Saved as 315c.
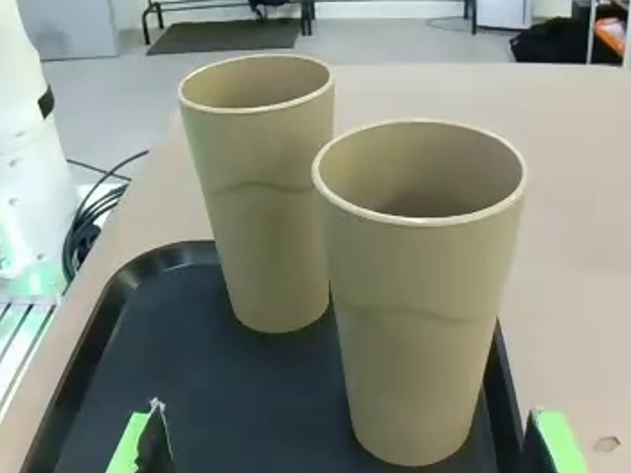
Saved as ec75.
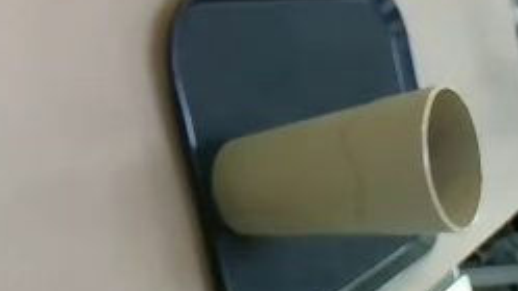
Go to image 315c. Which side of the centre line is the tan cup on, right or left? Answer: Right
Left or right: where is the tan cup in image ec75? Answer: Right
